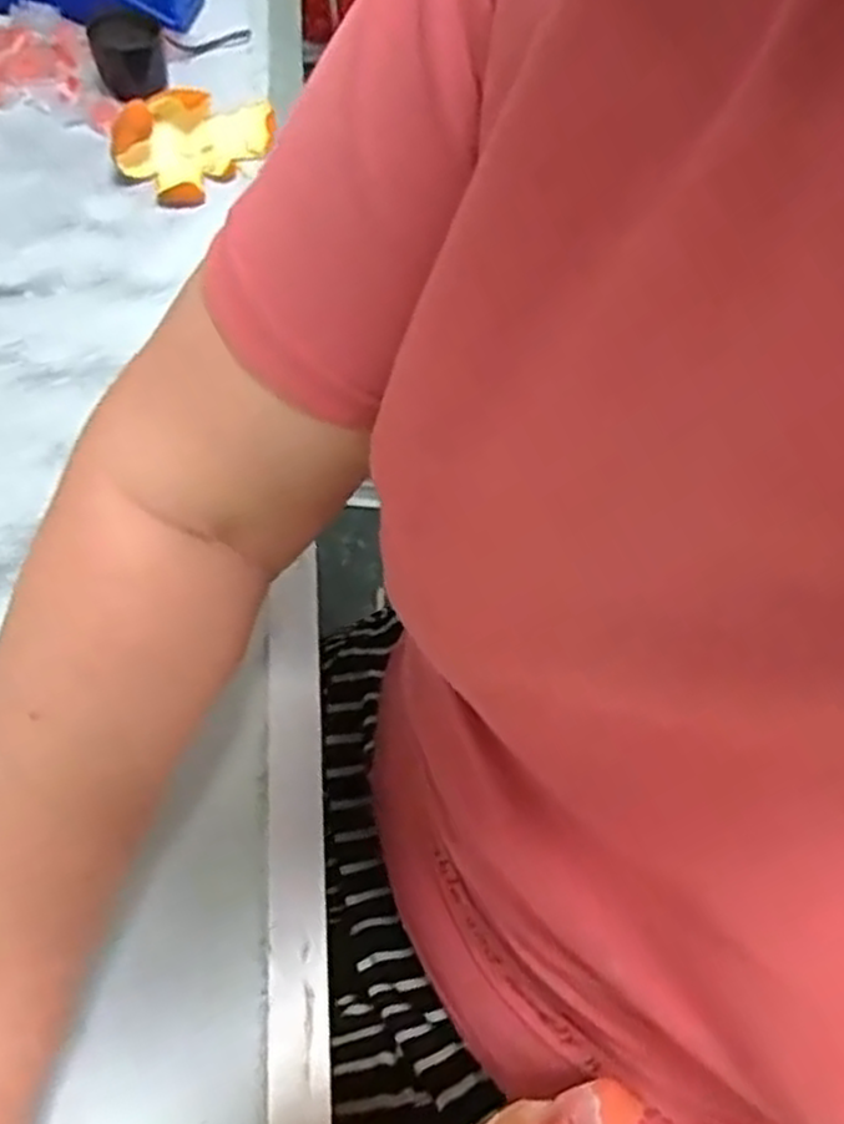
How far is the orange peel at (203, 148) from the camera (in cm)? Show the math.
Edges: (109, 148), (270, 148)
True size ≈ 11.2 cm
Size in the image = 270 - 109 = 161 px
Focal length ≈ 900 px
Distance = focal length · true size / size in the image = 900 · 11.2 / 161 = 62.6 cm
